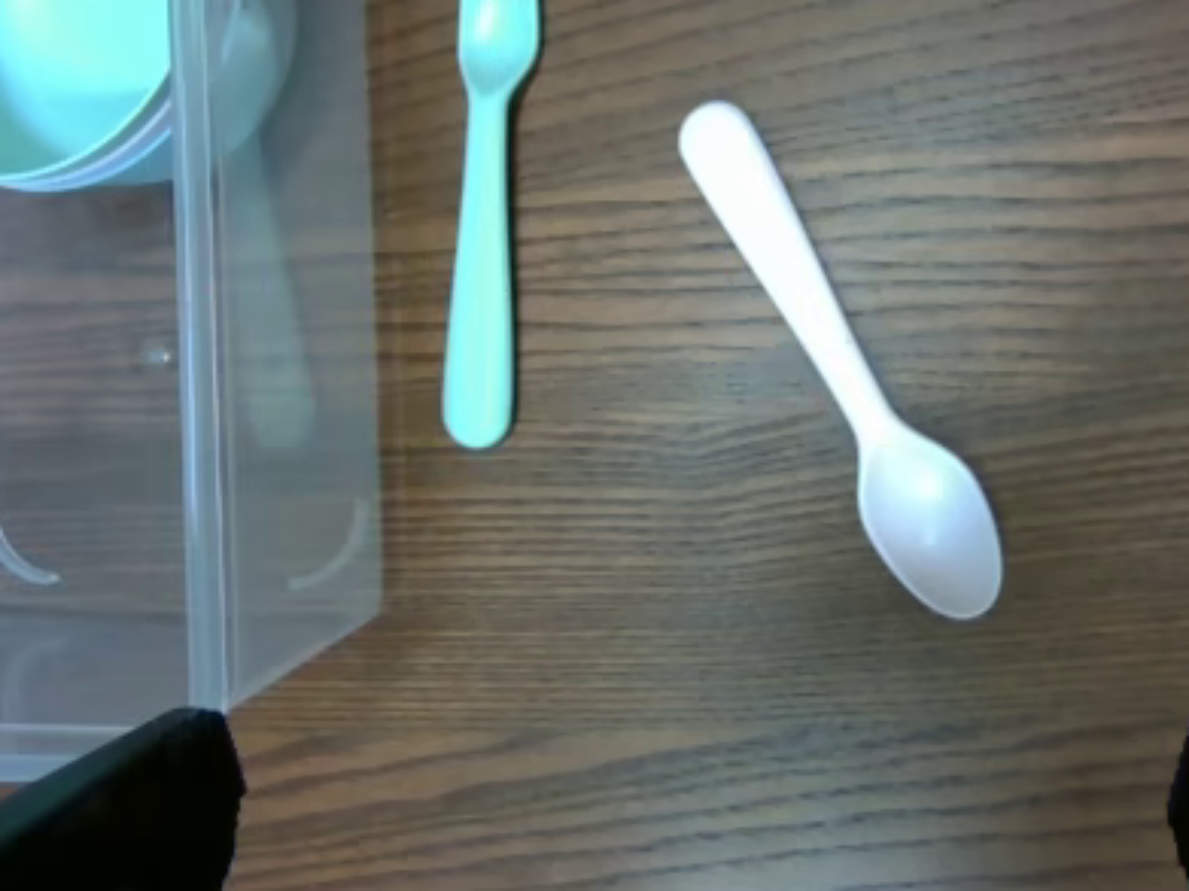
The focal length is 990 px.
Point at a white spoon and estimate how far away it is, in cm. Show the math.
Pixel: (925, 506)
Opposite edges: (688, 118), (984, 611)
Apparent size = sqrt((984 - 688)**2 + (611 - 118)**2) = 575 px
Actual size ~ 16.0 cm
Depth = focal length * actual size / apparent size = 990 * 16.0 / 575 = 27.5 cm
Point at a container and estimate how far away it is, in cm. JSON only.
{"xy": [107, 472], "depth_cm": 33.1}
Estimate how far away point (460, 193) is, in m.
0.30
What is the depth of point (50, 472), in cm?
33.5
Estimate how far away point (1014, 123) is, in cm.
27.1
